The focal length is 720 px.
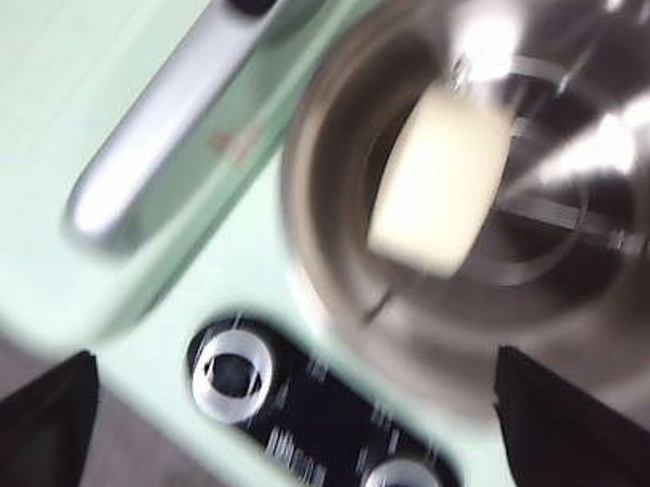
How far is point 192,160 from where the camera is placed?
268 mm

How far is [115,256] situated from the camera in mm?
274

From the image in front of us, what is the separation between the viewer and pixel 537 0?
0.224 meters

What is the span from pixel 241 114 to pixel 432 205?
0.269 ft

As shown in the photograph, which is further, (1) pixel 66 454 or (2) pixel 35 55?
(2) pixel 35 55

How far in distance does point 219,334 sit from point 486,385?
0.116 m

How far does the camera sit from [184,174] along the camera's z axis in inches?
10.61

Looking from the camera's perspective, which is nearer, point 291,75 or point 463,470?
point 291,75

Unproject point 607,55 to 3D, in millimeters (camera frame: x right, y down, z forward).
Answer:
(91, -61, 233)

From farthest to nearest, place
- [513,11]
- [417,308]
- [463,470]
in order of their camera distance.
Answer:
[463,470], [417,308], [513,11]

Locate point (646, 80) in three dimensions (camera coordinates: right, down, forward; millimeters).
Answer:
(102, -52, 231)

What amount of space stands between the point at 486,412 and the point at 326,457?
3.90 inches

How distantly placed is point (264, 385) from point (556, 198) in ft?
0.448

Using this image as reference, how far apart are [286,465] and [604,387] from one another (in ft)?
0.449

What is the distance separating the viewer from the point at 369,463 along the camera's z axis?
30.4 cm

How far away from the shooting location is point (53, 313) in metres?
0.281

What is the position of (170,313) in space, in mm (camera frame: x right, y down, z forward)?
(-67, 30, 312)

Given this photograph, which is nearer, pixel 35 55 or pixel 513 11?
pixel 513 11

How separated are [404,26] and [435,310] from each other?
0.323 feet

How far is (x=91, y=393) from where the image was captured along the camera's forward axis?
0.120m

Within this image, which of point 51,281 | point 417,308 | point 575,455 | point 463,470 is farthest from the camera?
point 463,470

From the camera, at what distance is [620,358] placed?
23.6 cm

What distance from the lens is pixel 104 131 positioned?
0.879 feet
